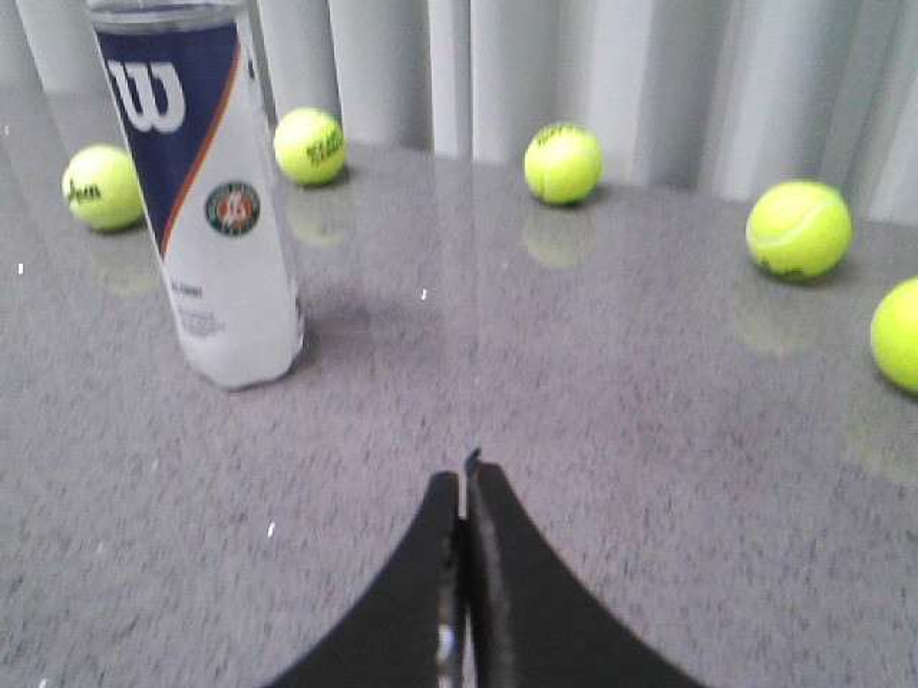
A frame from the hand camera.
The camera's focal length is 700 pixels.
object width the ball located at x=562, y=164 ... 67 millimeters
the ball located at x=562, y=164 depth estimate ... 604 millimeters
